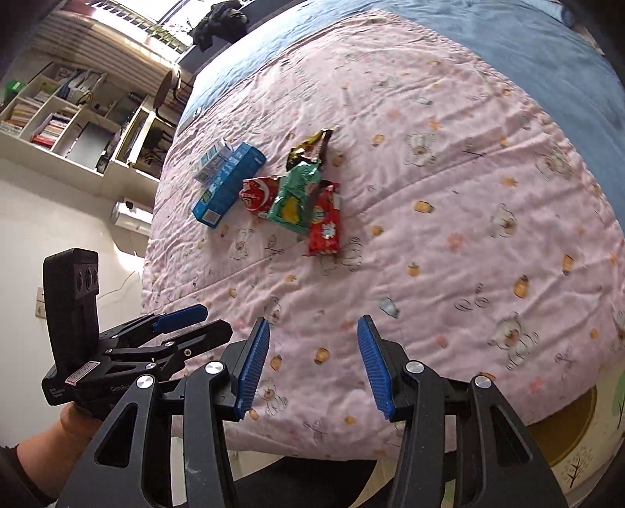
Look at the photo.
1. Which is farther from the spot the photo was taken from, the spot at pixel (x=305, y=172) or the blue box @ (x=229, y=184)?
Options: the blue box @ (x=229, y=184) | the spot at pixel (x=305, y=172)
the blue box @ (x=229, y=184)
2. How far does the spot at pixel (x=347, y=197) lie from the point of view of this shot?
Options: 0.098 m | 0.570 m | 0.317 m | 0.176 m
0.317 m
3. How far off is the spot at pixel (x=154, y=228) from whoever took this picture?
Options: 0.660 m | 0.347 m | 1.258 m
0.660 m
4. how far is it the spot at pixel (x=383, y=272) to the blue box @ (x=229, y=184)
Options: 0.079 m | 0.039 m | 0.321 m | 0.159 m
0.321 m
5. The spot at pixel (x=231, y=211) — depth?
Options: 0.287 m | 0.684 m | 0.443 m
0.443 m
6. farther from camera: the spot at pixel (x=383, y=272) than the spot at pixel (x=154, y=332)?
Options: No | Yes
Yes
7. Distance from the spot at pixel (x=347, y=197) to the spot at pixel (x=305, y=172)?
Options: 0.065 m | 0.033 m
0.065 m
